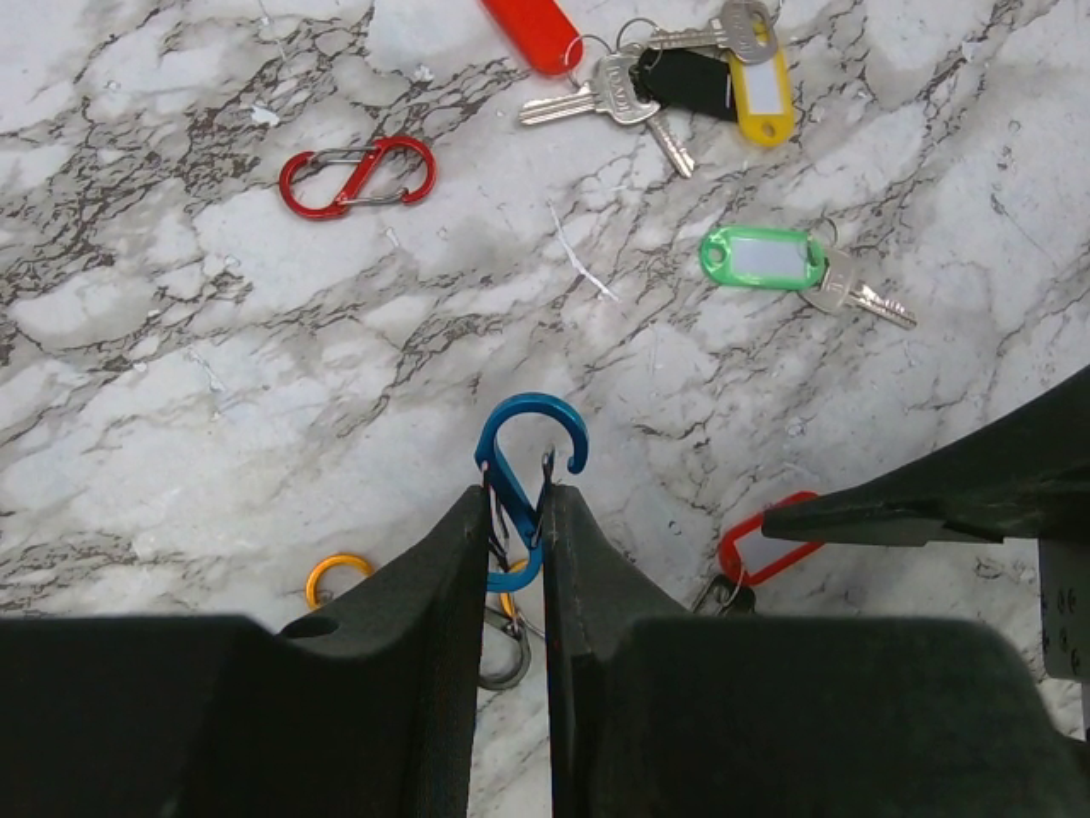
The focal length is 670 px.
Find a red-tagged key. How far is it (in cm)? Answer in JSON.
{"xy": [539, 29], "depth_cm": 23.4}
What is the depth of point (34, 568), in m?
0.201
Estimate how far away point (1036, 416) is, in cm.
14.7
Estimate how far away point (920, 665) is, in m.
0.032
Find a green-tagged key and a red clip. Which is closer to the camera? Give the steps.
Green-tagged key: pixel (740, 256), depth ≈ 24.9 cm
Red clip: pixel (365, 157), depth ≈ 21.9 cm
Depths: 21.9 < 24.9
Closer to the camera: red clip
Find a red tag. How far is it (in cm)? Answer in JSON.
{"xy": [751, 558], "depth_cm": 24.3}
